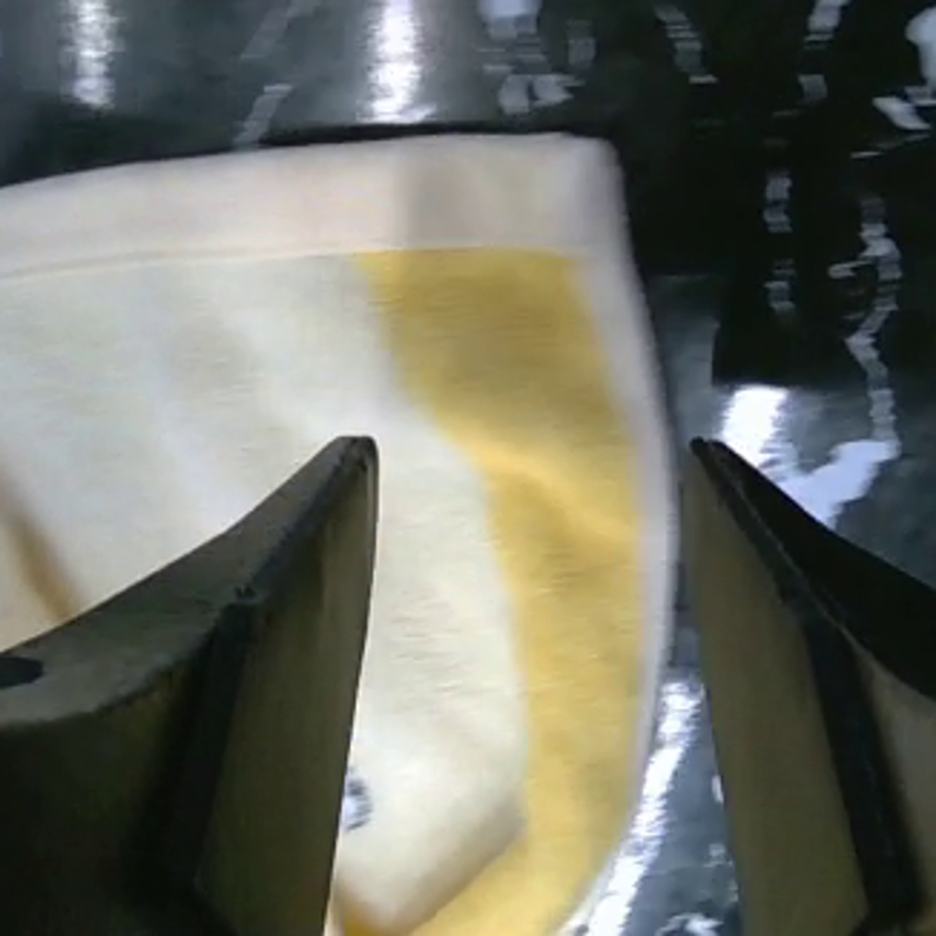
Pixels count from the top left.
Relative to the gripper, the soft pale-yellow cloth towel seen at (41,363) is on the left.
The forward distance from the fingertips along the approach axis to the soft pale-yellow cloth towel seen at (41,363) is 38 millimetres.
